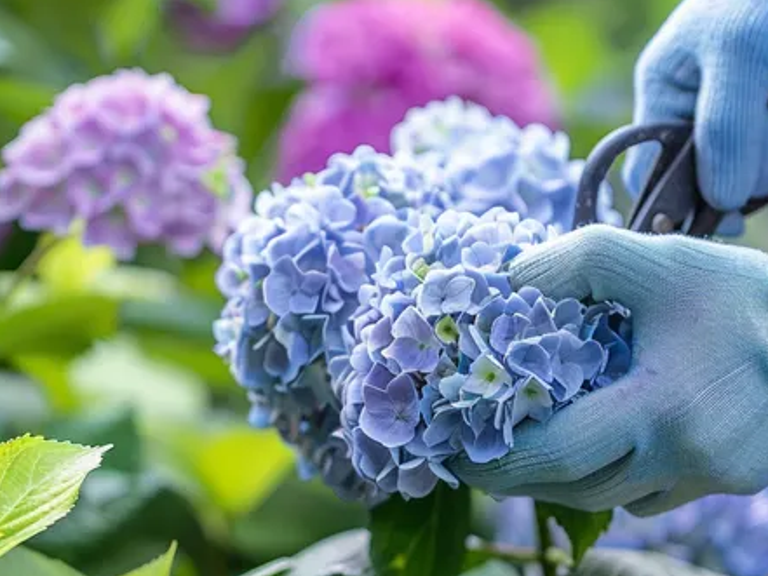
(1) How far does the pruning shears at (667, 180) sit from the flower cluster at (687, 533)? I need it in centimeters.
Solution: 19.6 centimeters.
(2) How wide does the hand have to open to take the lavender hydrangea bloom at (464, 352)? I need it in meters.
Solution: 0.117 meters.
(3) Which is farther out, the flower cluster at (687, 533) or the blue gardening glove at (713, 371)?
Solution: The flower cluster.
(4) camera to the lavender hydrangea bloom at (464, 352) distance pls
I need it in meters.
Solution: 0.910 meters.
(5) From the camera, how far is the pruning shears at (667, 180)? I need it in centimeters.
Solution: 106.8 centimeters.
